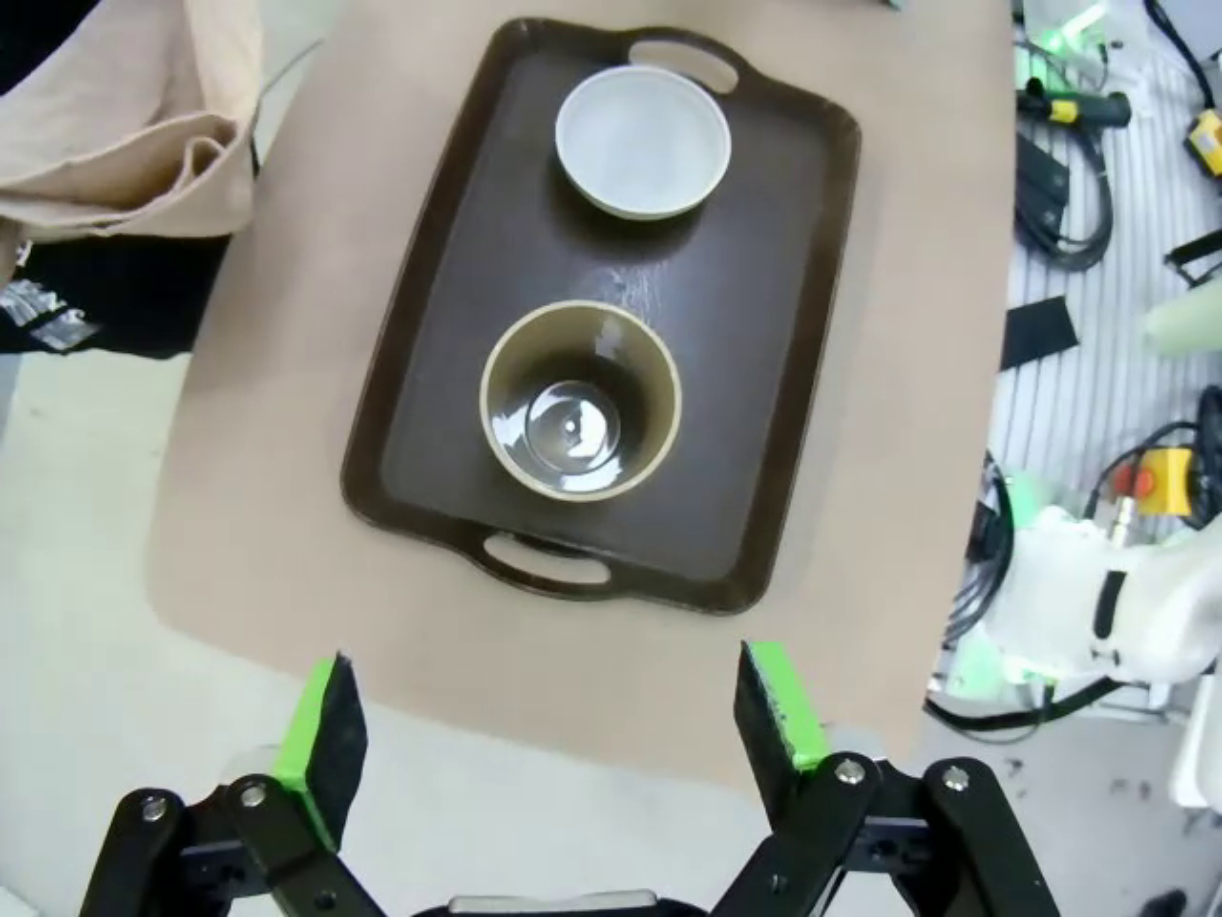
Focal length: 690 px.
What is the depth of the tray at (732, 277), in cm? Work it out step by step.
Actual span ~ 28.5 cm
Edges: (406, 260), (817, 363)
Span in the image = sqrt((817 - 406)**2 + (363 - 260)**2) = 424 px
Distance from the camera = focal length * actual span / span in the image = 690 * 28.5 / 424 = 46.4 cm
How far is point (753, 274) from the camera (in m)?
0.473
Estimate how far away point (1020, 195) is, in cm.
63.5
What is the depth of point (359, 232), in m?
0.458
